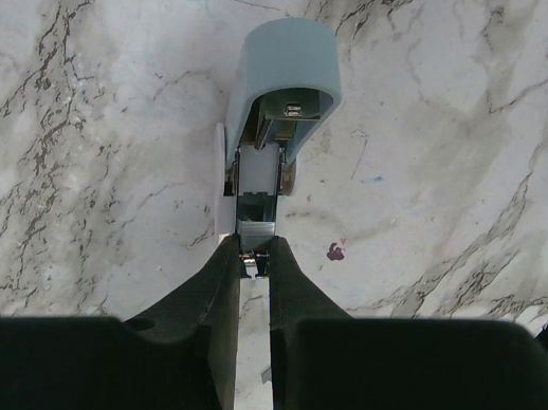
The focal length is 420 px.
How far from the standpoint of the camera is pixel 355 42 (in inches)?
5.94

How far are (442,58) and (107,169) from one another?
0.135 m

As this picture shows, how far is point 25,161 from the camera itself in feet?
0.476

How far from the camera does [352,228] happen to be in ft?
0.598

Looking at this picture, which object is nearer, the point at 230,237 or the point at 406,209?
the point at 230,237

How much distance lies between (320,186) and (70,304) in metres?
0.113

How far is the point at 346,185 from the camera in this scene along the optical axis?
0.569 feet

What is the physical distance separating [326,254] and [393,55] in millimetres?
87

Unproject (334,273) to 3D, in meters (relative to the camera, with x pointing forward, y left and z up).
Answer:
(0.190, -0.028, -0.031)

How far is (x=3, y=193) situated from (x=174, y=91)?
0.072 m

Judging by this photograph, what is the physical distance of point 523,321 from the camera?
227mm

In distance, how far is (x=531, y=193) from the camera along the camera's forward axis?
194 millimetres

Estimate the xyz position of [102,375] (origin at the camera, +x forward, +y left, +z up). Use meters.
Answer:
(0.037, 0.015, -0.015)

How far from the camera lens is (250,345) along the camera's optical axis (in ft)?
0.645

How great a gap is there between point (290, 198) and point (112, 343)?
0.441ft

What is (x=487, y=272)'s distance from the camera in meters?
0.208

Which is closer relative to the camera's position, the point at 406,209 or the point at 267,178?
the point at 267,178

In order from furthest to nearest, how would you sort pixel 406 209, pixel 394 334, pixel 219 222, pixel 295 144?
1. pixel 406 209
2. pixel 219 222
3. pixel 295 144
4. pixel 394 334

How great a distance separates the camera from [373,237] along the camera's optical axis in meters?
0.186

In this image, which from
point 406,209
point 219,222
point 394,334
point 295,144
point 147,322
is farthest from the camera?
point 406,209

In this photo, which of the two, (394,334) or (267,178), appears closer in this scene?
(394,334)

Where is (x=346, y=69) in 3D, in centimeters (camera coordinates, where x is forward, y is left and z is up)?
(15.4, -2.7, 5.1)

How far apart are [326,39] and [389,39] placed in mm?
79
